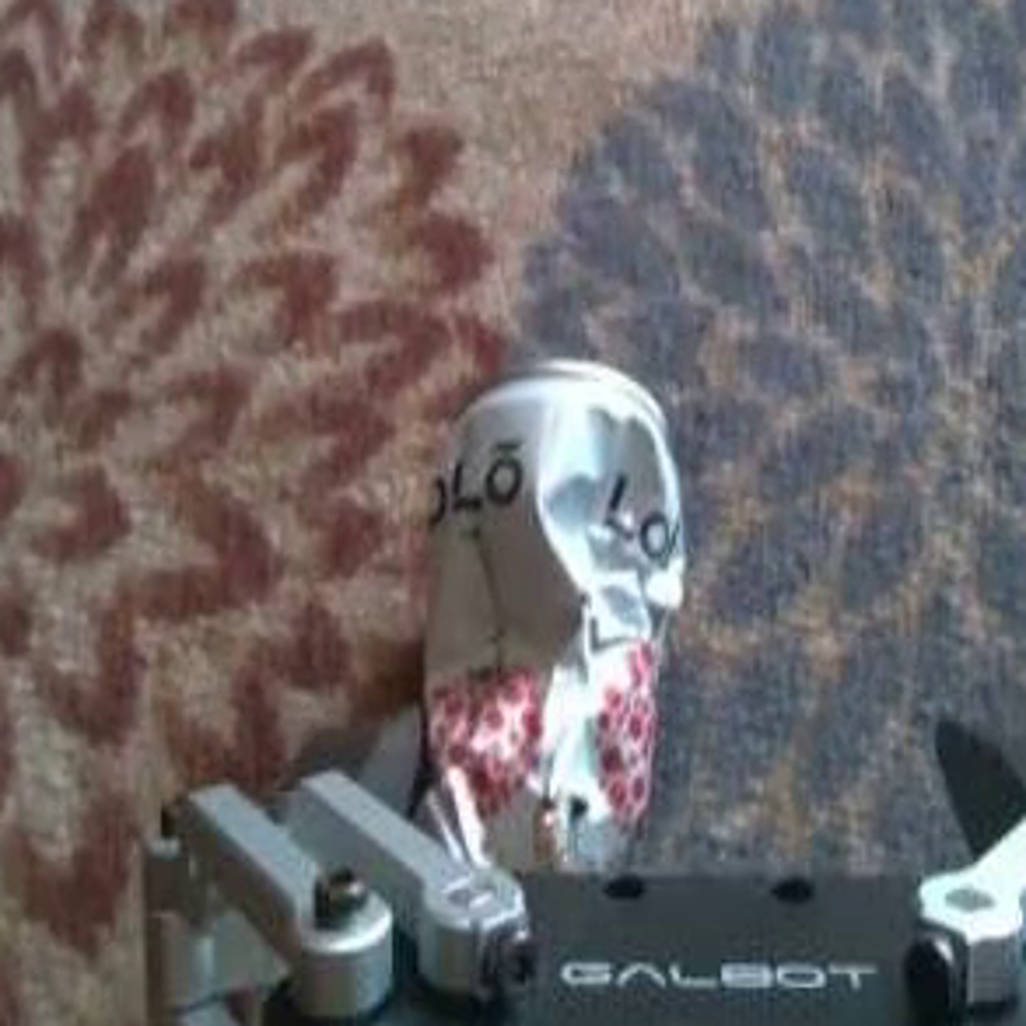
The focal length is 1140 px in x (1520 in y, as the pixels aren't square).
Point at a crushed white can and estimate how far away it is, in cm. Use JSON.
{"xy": [558, 530], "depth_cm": 23.5}
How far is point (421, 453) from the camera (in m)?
0.303
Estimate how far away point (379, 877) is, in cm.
14.3
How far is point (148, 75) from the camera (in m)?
0.374
